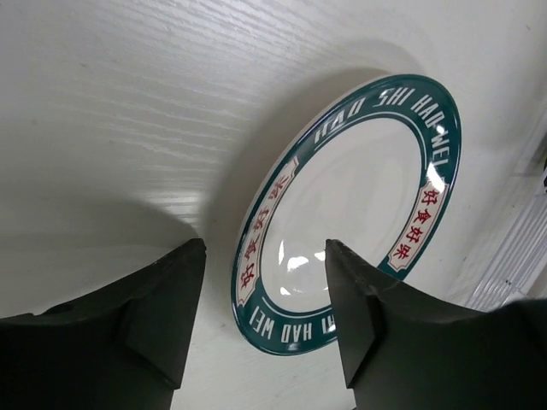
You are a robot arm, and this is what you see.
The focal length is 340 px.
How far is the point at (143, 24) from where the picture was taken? 10.2 centimeters
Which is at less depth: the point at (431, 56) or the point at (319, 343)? the point at (431, 56)
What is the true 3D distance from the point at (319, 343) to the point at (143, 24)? 20.4 centimeters
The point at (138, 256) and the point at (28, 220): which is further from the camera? the point at (138, 256)
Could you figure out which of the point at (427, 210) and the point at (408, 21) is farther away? the point at (427, 210)
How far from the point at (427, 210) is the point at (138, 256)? 19.7 centimeters
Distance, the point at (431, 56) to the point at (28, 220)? 21.1 centimeters
